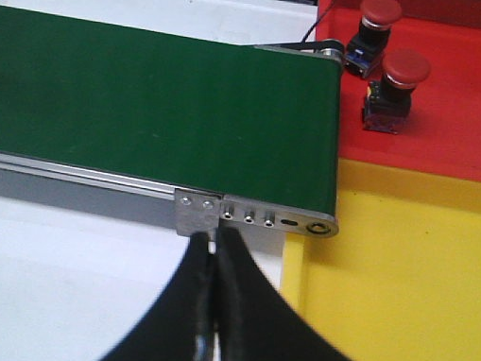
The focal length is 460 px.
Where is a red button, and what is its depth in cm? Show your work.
Pixel: (382, 9)
Edges: (361, 10), (401, 10)
Apparent span = 401 - 361 = 40 px
Real span ≈ 3.5 cm
Distance = focal length × real span / apparent span = 460 × 3.5 / 40 = 40.2 cm
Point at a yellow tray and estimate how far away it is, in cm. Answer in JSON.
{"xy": [409, 290], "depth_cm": 35.3}
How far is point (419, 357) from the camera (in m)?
0.325
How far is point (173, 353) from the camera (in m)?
0.065
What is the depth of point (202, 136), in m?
0.346
